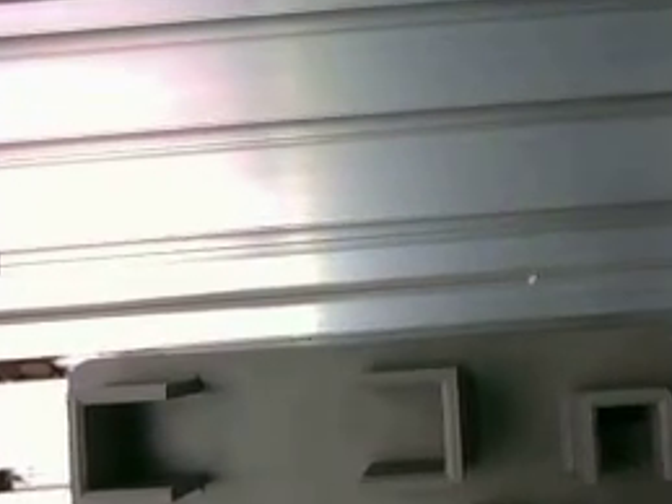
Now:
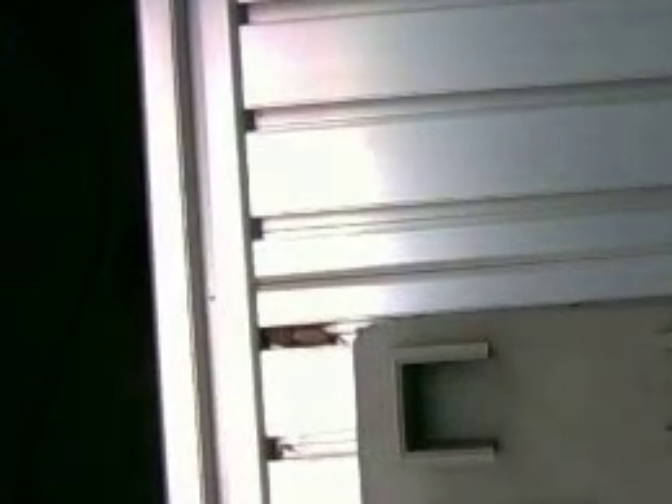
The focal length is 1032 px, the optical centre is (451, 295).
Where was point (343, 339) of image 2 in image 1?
[68, 372]
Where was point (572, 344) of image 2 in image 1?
[282, 380]
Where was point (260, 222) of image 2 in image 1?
out of view
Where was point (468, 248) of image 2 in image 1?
[193, 283]
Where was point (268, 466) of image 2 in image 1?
out of view
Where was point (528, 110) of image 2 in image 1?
[246, 147]
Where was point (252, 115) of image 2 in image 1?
out of view
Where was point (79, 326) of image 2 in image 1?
out of view
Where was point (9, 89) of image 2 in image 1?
out of view
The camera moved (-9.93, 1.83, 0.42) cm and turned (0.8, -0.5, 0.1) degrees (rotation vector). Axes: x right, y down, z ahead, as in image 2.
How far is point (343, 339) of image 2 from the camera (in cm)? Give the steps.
Same point in image 1: (68, 372)
Lens distortion: small
Corrected for the turn = (68, 372) rotated by (-0.8, 0.5, -0.1) degrees = (78, 387)
Parallax in x = 78 − 343 = -265 px
Pixels from centre = 78 − 451 = -373 px
Depth = (focal length × move right − pixels from centre × move ahead) ÷ parallax = (1032 × (-9.93) − (-373) × 0.42) ÷ (-265) = (-10247.76 − (-156.66)) ÷ (-265) = -10091.1 ÷ (-265) = 38.1 cm
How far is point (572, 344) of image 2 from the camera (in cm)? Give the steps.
Same point in image 1: (282, 380)
Lens distortion: small
Corrected for the turn = (282, 380) rotated by (-0.8, 0.5, -0.1) degrees = (291, 395)
Parallax in x = 291 − 572 = -281 px
Pixels from centre = 291 − 451 = -160 px
Depth = (focal length × move right − pixels from centre × move ahead) ÷ parallax = (1032 × (-9.93) − (-160) × 0.42) ÷ (-281) = (-10247.76 − (-67.2)) ÷ (-281) = -10180.56 ÷ (-281) = 36.2 cm
